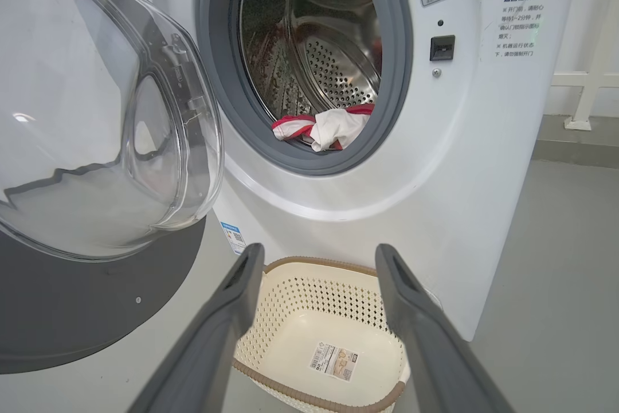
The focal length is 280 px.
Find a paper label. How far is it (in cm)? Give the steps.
Pixel: (335, 360)
Opposite edges: (313, 353), (354, 368)
Apparent span = √((354 − 313)² + (368 − 353)²) = 44 px
Actual span ≈ 8.4 cm
Depth = focal length × actual span ÷ apparent span = 280 × 8.4 ÷ 44 = 53.5 cm
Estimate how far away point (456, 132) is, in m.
0.297
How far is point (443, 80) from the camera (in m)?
0.285
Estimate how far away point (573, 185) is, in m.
0.767
